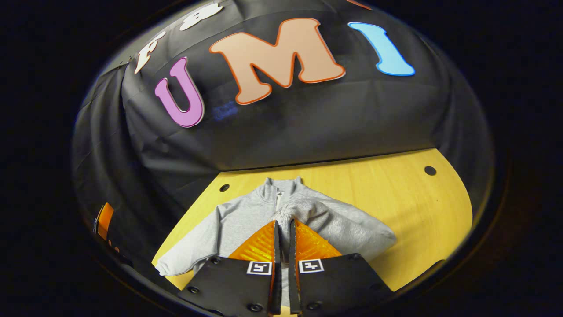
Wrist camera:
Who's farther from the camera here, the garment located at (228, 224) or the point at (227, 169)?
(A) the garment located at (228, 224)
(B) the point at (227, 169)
B
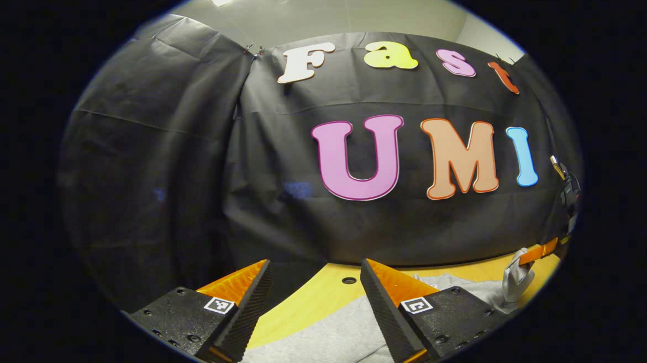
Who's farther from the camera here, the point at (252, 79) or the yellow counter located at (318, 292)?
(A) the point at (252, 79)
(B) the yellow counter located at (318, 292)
A
